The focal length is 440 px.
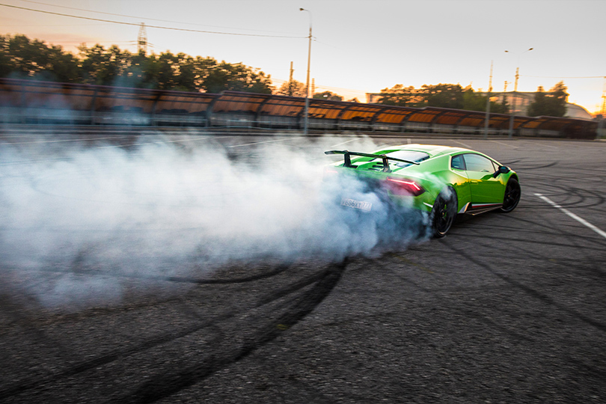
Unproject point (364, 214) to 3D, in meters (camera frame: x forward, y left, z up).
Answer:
(6.02, -0.85, -0.17)

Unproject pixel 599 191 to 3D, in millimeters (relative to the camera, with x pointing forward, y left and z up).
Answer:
(11195, -7555, 276)

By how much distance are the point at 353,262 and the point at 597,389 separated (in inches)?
99.6

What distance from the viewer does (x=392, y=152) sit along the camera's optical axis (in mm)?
6949

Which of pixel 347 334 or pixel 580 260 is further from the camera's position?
pixel 580 260

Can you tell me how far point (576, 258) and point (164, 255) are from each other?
4799mm

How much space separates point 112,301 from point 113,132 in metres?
18.4

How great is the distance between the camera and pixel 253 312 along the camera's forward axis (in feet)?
11.1

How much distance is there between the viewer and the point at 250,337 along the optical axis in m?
2.99

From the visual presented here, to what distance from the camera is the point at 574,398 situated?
8.03 ft

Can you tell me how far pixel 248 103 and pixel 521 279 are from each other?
27224 millimetres

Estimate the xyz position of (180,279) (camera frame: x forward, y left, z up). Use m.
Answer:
(4.06, 1.13, -0.71)

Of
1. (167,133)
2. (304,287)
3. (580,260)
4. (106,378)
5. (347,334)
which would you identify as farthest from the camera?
(167,133)

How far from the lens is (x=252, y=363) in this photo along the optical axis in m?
2.69

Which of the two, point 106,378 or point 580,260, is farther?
point 580,260

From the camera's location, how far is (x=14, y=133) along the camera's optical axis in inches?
687

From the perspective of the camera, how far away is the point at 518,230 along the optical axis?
21.9ft

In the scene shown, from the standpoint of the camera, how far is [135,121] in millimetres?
25625

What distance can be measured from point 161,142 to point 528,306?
14.9m

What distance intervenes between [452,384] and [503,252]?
3.31m

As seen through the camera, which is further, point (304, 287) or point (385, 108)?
point (385, 108)

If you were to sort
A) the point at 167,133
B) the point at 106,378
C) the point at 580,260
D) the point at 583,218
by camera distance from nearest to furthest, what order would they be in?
1. the point at 106,378
2. the point at 580,260
3. the point at 583,218
4. the point at 167,133

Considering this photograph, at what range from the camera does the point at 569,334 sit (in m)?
3.25
